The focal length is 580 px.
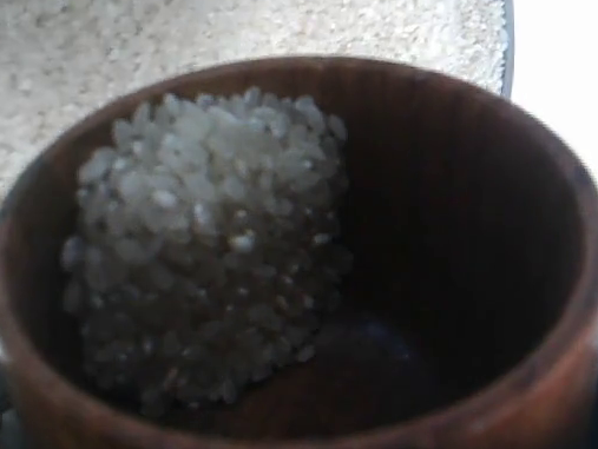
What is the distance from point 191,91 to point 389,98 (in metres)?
0.04

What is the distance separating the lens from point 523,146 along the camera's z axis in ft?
0.29

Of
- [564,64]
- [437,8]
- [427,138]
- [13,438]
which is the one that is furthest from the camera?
[564,64]

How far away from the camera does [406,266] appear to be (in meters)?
0.12

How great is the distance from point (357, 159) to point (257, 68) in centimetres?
2.5

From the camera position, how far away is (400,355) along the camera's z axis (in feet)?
0.39

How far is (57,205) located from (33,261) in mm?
10

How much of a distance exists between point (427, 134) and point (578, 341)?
0.05 meters

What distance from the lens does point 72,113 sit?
0.18m

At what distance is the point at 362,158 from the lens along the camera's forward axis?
0.11 meters

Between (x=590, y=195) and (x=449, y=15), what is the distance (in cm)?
18.5

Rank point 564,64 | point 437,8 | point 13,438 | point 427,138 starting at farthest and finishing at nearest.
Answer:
point 564,64 → point 437,8 → point 427,138 → point 13,438

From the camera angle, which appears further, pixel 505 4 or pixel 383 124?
pixel 505 4

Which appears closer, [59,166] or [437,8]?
[59,166]

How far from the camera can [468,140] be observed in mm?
97

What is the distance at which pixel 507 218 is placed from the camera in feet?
0.31

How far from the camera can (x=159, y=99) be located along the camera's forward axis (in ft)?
0.32

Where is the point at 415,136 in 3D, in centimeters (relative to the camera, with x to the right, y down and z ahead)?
(2.1, -1.6, 10.3)

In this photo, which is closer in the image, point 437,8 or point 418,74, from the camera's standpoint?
point 418,74

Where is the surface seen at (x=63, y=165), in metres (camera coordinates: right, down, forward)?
(-0.036, -0.009, 0.090)

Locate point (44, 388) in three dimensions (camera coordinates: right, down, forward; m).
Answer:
(-0.026, 0.017, 0.061)

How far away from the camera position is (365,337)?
0.398ft
